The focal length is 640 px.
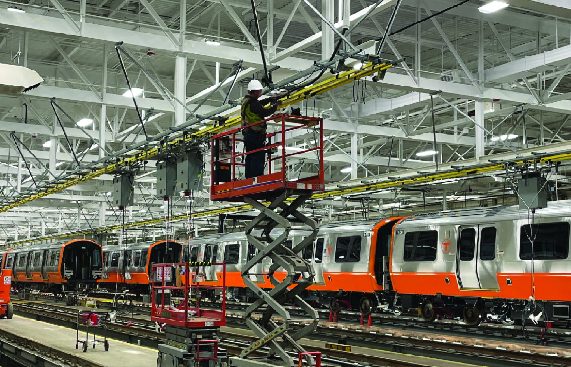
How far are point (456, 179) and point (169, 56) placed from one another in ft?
31.7

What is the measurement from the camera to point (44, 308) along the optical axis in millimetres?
26750

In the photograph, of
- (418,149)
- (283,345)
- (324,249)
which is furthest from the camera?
(418,149)

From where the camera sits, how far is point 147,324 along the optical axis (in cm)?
2047

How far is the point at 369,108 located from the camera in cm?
2030

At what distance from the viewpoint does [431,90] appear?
15375 millimetres

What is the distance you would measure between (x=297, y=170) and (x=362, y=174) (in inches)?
257

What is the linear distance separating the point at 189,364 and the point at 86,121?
14415 millimetres

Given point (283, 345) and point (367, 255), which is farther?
point (367, 255)

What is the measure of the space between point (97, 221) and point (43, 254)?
51.1 feet

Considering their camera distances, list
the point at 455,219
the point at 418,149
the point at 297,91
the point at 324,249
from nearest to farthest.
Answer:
the point at 297,91
the point at 455,219
the point at 324,249
the point at 418,149

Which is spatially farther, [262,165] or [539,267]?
[539,267]

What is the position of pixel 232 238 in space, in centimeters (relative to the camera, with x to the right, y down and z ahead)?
(-210, 215, 2527)

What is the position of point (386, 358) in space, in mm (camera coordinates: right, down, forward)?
(2036, 3507, 12844)

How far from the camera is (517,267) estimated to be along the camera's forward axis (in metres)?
14.6

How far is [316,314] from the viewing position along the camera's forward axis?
9.03m

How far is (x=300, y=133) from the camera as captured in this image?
2150 cm

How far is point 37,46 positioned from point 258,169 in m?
14.0

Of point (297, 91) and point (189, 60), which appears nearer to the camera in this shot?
point (297, 91)

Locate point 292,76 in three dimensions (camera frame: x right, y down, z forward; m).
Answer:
(0.13, -1.99, 11.92)

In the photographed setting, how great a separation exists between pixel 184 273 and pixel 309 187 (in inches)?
166

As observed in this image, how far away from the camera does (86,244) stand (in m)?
31.6

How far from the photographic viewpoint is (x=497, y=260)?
49.6ft
